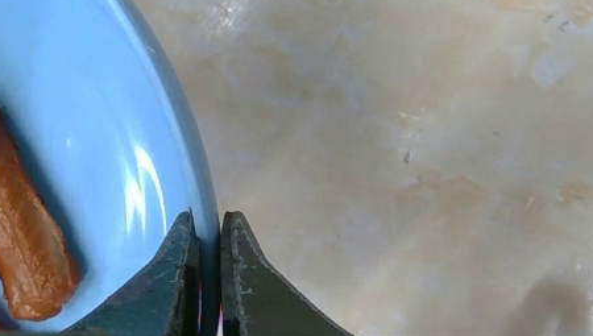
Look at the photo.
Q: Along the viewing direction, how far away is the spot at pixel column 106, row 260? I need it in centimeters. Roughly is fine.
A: I'd say 17 centimeters.
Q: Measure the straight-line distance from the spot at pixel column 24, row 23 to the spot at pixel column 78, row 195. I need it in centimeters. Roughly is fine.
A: I get 5 centimeters.
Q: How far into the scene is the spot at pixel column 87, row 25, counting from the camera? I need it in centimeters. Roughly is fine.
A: That's 15 centimeters.
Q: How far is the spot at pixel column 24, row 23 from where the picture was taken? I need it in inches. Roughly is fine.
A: It's roughly 6 inches from the lens.
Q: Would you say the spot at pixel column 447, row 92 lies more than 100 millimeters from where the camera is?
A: Yes
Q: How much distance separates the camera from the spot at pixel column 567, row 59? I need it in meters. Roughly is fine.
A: 0.26 meters or so.
